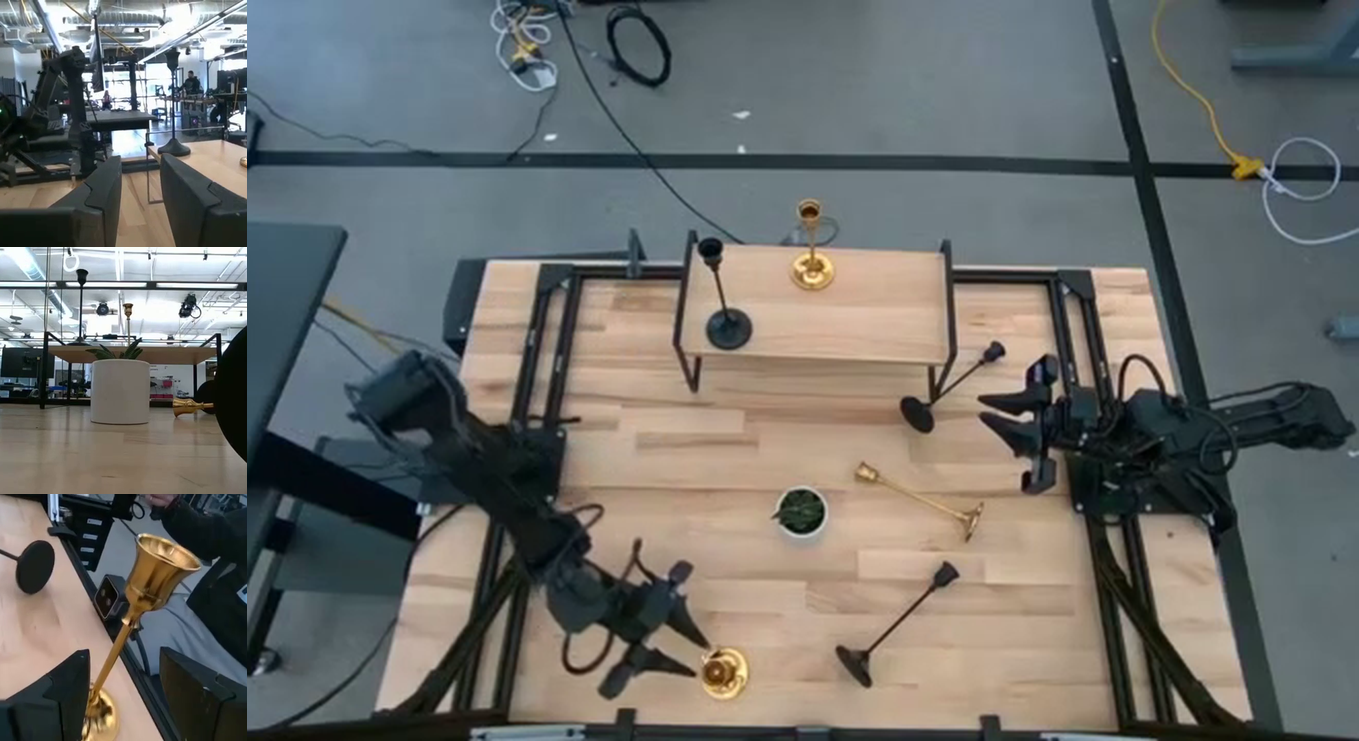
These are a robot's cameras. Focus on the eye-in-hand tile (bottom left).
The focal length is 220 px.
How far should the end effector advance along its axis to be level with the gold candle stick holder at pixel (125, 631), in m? 0.025 metres
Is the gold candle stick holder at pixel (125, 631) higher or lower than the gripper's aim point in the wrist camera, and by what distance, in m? up by 0.004 metres
